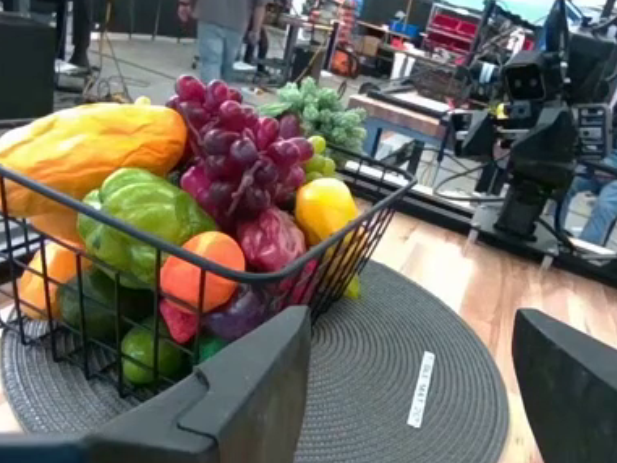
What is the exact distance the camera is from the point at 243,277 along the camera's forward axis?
236 mm

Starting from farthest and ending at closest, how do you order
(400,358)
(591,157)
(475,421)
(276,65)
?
1. (276,65)
2. (591,157)
3. (400,358)
4. (475,421)

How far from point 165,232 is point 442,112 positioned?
166.5 cm

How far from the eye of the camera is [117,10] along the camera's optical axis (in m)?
4.493

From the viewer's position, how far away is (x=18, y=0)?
12.042 ft

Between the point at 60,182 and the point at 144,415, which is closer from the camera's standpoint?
the point at 144,415

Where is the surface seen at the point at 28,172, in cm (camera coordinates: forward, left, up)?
(29.7, 14.6, 3.1)

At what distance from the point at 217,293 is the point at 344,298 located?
0.235 metres

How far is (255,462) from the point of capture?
2.79 inches

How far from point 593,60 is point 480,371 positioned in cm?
39.0

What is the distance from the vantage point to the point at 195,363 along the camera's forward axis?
313 mm

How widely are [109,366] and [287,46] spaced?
4320 mm

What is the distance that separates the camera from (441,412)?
0.367 m

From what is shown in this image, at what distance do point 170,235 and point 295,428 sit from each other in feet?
0.693

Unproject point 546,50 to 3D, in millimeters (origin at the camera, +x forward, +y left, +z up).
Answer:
(599, -284, 216)

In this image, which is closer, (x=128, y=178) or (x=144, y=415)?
(x=144, y=415)

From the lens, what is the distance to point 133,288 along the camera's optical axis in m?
0.317

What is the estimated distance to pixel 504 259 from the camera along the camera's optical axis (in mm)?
680

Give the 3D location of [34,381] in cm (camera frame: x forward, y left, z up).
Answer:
(32.4, 15.8, -8.8)

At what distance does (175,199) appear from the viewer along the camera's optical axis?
0.304m

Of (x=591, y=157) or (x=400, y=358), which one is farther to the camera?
(x=591, y=157)

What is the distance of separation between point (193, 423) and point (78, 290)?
0.889 ft

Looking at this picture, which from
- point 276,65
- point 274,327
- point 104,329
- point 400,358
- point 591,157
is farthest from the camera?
point 276,65
